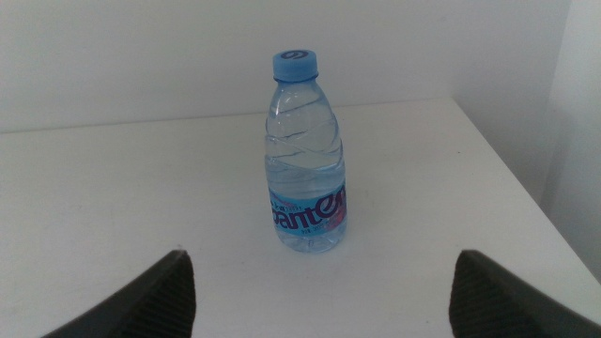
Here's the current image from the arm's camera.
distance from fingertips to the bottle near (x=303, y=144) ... 20.3 centimeters
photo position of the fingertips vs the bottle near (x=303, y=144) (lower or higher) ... lower
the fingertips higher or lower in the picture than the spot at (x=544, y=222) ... lower
